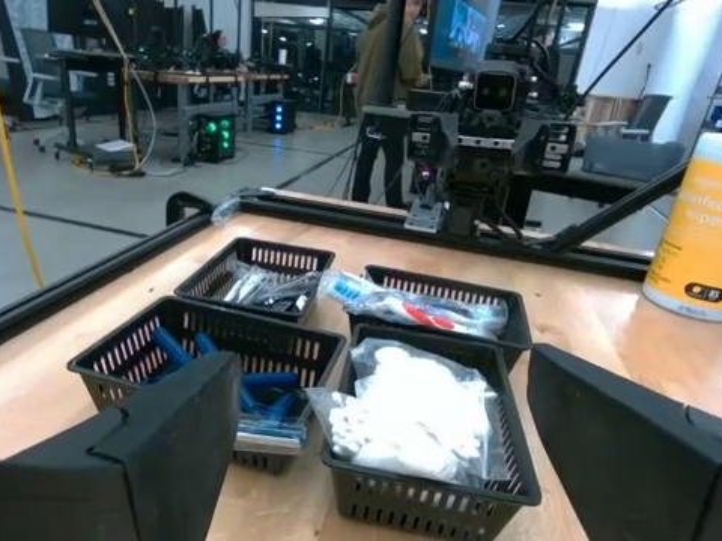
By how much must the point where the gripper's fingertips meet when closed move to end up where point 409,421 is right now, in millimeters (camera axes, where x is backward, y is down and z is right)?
(-165, 65, 22)

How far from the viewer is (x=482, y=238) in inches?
29.74

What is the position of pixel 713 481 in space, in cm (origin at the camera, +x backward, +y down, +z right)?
(-6.1, 2.6, 4.3)

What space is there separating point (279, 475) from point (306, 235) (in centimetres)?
46.4

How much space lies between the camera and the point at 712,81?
5.079 m

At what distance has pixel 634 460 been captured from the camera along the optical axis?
7.4 centimetres

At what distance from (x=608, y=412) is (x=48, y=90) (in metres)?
5.538

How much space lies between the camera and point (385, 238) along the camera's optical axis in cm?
76.0

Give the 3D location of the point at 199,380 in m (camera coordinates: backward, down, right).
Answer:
(-0.081, 0.019, -0.028)

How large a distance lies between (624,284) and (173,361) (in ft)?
1.989

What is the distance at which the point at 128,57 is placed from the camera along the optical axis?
3956 millimetres

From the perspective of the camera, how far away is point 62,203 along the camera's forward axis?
10.675 ft

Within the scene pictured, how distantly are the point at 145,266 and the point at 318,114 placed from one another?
5.793 metres

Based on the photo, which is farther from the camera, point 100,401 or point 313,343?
point 313,343

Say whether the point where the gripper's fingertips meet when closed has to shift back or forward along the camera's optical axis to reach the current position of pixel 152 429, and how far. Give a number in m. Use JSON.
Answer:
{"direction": "back", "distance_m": 0.045}

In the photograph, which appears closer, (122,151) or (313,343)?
(313,343)

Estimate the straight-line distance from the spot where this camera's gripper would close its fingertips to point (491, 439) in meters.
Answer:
0.218

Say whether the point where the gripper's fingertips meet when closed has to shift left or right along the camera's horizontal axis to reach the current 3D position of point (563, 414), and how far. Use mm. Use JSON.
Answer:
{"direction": "right", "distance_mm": 33}

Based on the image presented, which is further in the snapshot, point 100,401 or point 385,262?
point 385,262

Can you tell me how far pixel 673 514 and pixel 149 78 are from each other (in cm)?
485.0

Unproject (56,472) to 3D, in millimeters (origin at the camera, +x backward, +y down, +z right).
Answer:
(-45, 20, -30)

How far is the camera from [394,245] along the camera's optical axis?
729 millimetres

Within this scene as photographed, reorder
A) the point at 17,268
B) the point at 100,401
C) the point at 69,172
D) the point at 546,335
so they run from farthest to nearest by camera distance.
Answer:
the point at 69,172 > the point at 17,268 > the point at 546,335 > the point at 100,401

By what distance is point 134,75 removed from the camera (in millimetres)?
4070

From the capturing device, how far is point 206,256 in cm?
60.9

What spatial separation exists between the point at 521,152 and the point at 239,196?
47.2 cm

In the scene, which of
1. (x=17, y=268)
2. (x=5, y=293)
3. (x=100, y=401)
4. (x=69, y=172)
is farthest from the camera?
(x=69, y=172)
